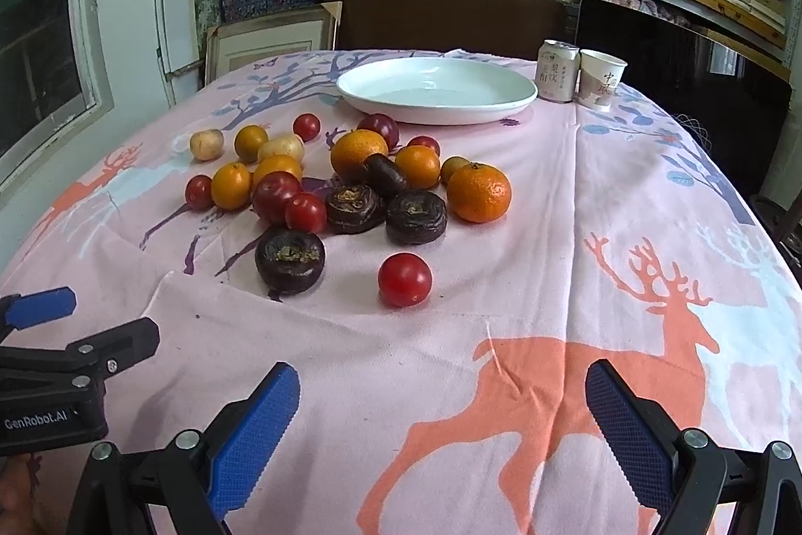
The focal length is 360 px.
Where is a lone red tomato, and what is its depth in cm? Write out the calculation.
Pixel: (405, 279)
Endpoints: (378, 284), (432, 275)
Size in the image = sqrt((432 - 378)**2 + (284 - 275)**2) = 55 px
Physical size ~ 3.0 cm
Depth = focal length * physical size / size in the image = 360 * 3.0 / 55 = 19.6 cm
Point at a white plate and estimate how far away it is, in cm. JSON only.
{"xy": [437, 93], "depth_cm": 44.6}
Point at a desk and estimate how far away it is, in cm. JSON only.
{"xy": [645, 194], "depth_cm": 28.8}
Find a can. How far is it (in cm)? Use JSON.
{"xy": [558, 70], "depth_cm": 43.9}
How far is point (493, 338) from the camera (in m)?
0.181
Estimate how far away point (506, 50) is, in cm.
108.2
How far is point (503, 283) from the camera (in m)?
0.210
